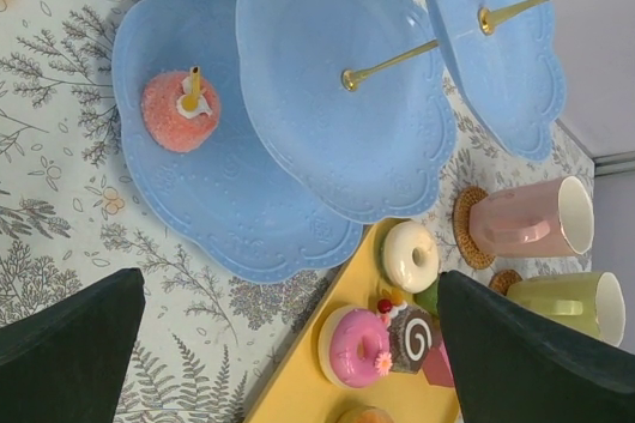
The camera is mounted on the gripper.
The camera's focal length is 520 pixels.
Operator: If every pixel's x were replaced by width minus x, which side would the pink mug land on, left or right?
Robot: Left.
Operator: Viewing this photo upside down, on which side of the pink pastry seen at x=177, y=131 does the pink doughnut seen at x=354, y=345 appear: right or left?
Robot: Left.
Operator: Which side of the pink pastry would I tap, right or left as seen in the image, to move it closer to the pink doughnut?
Robot: Left.
Operator: With 12 o'clock as straight ahead, which is closer to the direction of the pink mug for a viewer at the camera looking where it looks: 3 o'clock or 9 o'clock?
Robot: 3 o'clock.
Operator: If you scatter-plot the objects' pixel coordinates on matplotlib's default y-up axes without inverting them, which of the pink doughnut or the pink mug is plotted higher?
Robot: The pink doughnut.
Operator: Counting pixel rows from the top of the image, which of the pink pastry or the pink doughnut has the lower row index?
Robot: The pink pastry.
